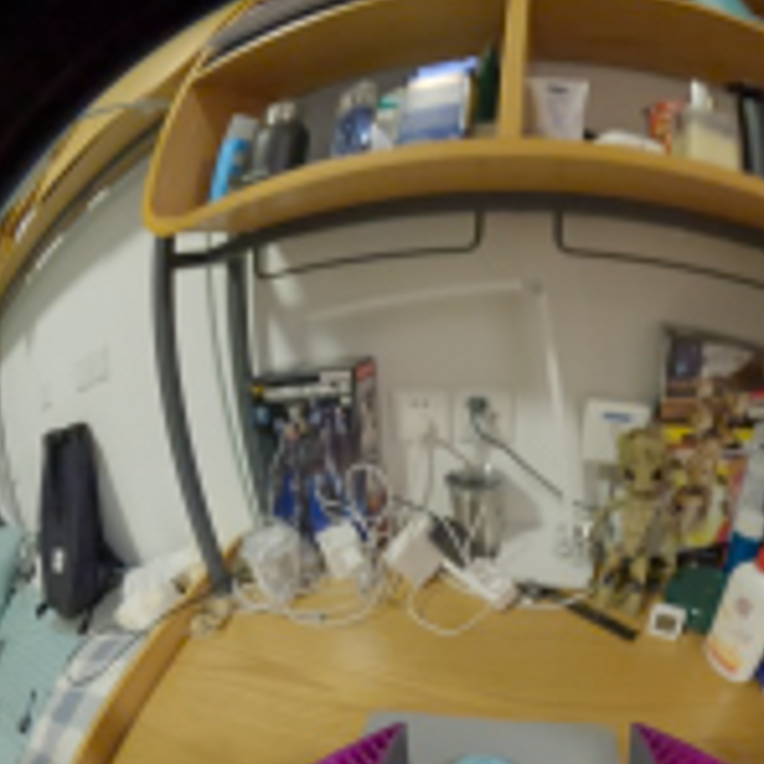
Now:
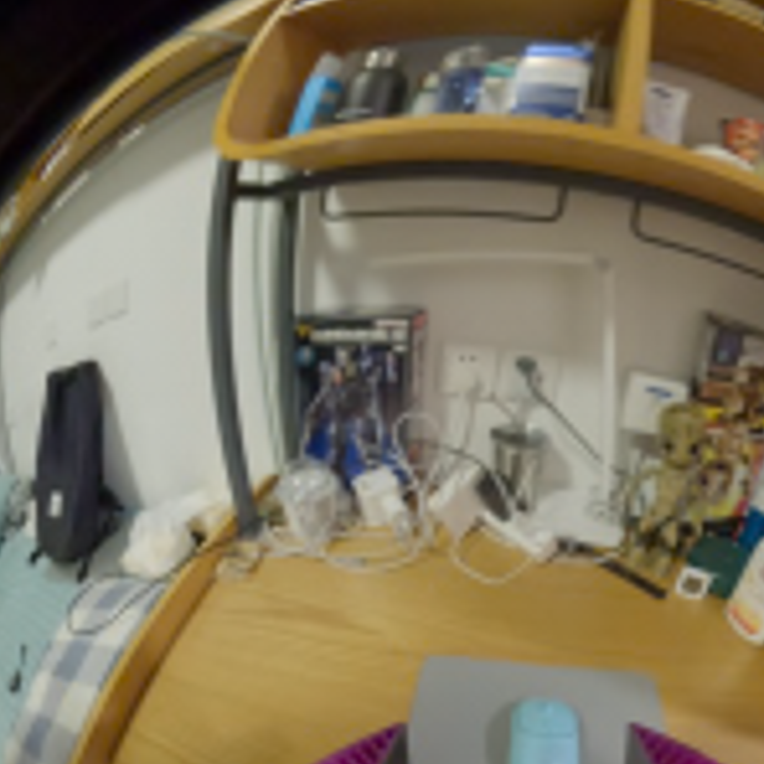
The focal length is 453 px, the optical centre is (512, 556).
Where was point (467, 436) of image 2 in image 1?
[429, 483]
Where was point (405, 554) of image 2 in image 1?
[361, 608]
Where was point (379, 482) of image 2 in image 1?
[340, 536]
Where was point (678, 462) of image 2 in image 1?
[642, 490]
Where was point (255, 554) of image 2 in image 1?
[224, 611]
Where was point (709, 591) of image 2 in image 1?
[685, 628]
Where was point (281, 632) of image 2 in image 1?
[242, 687]
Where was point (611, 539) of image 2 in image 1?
[579, 579]
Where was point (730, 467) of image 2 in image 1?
[705, 489]
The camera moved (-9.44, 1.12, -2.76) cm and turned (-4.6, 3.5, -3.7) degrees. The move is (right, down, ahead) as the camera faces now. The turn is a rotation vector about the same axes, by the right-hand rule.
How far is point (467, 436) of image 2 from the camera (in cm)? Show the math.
In image 1: (429, 483)
Lens distortion: small
Corrected for the turn = (429, 483) rotated by (4.6, -3.5, 3.7) degrees = (405, 438)
Disparity in x = 405 - 467 = -62 px
Pixels from centre = 405 - 512 = -107 px
Depth = (focal length * move right - pixels from centre * move ahead) / disparity = (453 * (-9.44) - (-107) * (-2.76)) / (-62) = (-4276.32 - 295.32) / (-62) = -4571.64 / (-62) = 73.7 cm
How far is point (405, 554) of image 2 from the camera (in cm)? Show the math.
In image 1: (361, 608)
Lens distortion: small
Corrected for the turn = (361, 608) rotated by (4.6, -3.5, 3.7) degrees = (329, 561)
Disparity in x = 329 - 405 = -76 px
Pixels from centre = 329 - 512 = -183 px
Depth = (focal length * move right - pixels from centre * move ahead) / disparity = (453 * (-9.44) - (-183) * (-2.76)) / (-76) = (-4276.32 - 505.08) / (-76) = -4781.4 / (-76) = 62.9 cm
